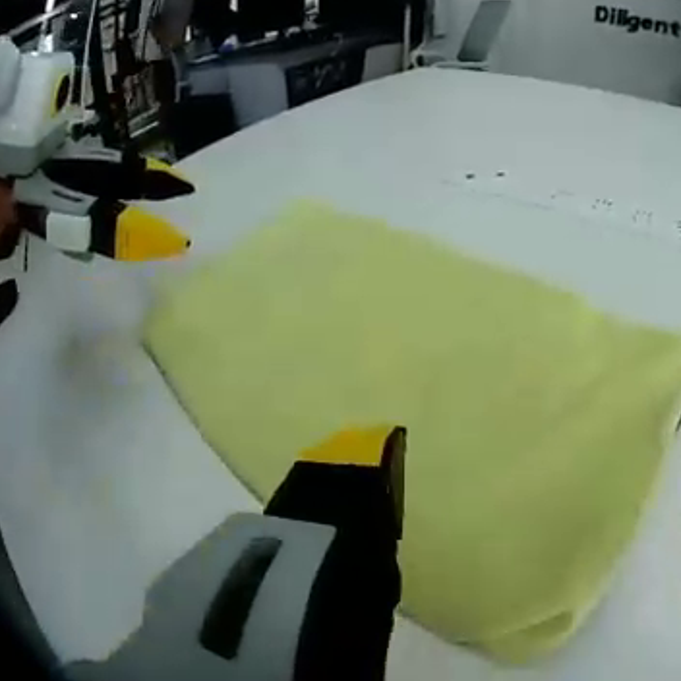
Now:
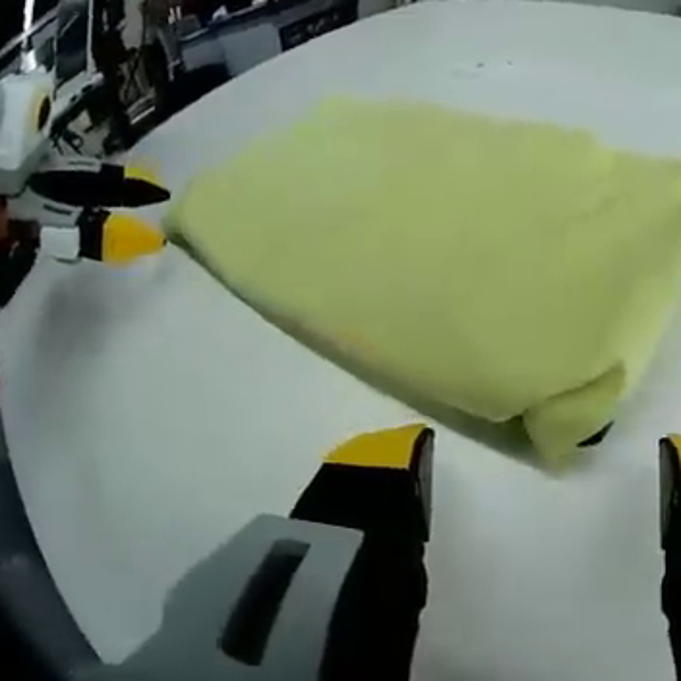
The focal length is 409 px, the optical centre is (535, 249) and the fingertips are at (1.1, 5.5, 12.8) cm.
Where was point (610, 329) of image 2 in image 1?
[568, 564]
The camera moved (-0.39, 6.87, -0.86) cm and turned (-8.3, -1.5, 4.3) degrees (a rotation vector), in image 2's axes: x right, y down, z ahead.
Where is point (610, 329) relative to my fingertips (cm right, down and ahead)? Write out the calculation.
Match in image 1: (568, 564)
Lens distortion: too large to triangulate
Depth by eye ≈ 13.6 cm
Right of the camera = (x - centre x) × depth / focal length = (610 - 535) × 13.6 / 409 = 2.5 cm
Down from the camera = (y - centre y) × depth / focal length = (329 - 249) × 13.6 / 409 = 2.7 cm
From the fingertips = (right, down, depth) - fingertips = (2.5, 2.7, 13.6) - (1.1, 5.5, 12.8) = (1.4, -2.8, 0.8) cm
Between the fingers? no
